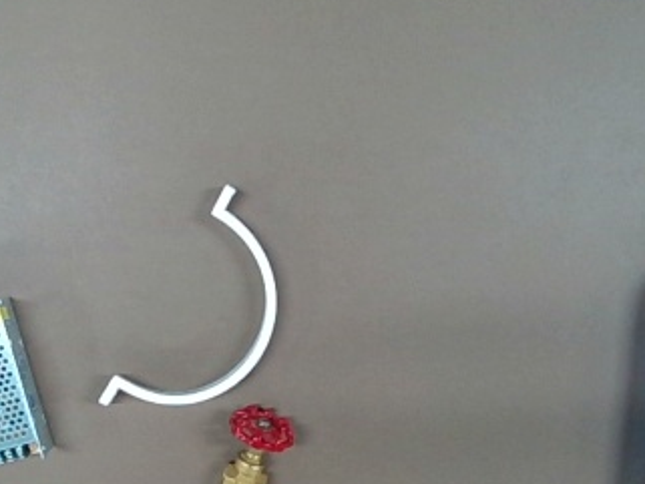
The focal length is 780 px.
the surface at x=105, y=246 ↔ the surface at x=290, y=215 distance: 149 mm
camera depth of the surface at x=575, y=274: 658 mm
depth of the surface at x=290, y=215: 628 mm
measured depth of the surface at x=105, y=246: 610 mm
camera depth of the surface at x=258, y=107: 624 mm
